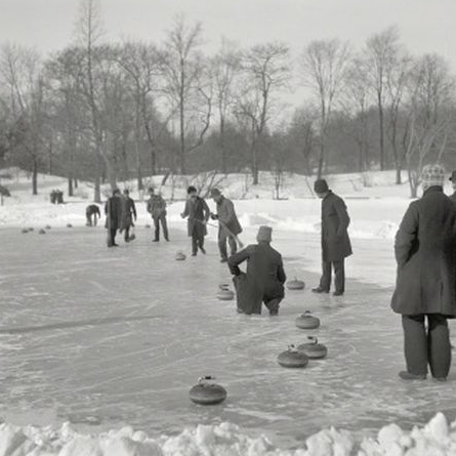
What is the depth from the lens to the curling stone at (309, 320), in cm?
699.2
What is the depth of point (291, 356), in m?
5.453
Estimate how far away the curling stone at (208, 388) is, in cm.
448.4
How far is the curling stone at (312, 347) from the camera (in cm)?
575.8
